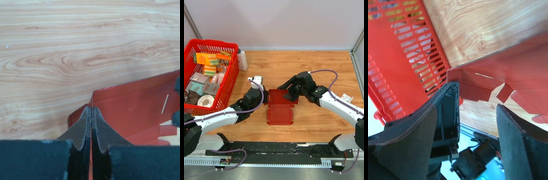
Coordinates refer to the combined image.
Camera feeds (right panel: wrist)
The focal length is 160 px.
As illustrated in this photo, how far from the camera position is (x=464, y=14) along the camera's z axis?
0.326m

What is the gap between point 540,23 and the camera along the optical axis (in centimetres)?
20.8

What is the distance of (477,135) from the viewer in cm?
60.4

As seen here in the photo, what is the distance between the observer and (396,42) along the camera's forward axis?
0.403 meters

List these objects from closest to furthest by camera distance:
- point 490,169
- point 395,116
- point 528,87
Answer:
point 528,87
point 395,116
point 490,169

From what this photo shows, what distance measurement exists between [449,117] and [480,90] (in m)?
0.068

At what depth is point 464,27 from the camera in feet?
1.138

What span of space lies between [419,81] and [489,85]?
241mm

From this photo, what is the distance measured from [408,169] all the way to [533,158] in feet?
0.191

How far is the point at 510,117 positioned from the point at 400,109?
365 millimetres

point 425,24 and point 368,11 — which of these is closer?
point 368,11

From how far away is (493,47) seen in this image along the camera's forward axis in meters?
0.307

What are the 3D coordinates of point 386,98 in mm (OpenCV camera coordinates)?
(-173, 20, 400)

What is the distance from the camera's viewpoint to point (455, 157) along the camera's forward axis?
21.5 centimetres

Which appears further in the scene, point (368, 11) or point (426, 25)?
point (426, 25)

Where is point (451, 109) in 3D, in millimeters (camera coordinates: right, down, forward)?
(-9, 27, 221)

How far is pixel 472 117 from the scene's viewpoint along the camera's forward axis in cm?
57.4
